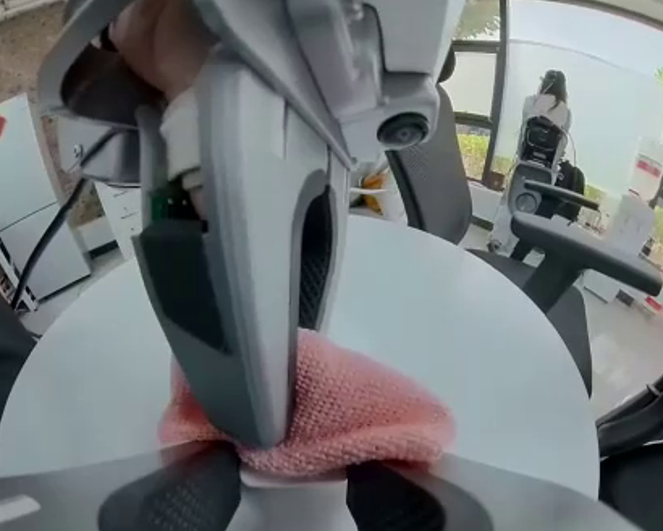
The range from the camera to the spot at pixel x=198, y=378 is 6 centimeters.
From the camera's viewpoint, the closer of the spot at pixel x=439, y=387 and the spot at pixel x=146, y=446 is the spot at pixel x=146, y=446.
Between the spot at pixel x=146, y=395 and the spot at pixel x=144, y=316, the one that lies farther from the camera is the spot at pixel x=144, y=316.
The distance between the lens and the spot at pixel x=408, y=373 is 14 centimeters.
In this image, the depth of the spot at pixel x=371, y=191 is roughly 98 centimeters.
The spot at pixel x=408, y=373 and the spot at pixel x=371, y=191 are 92 centimeters apart.
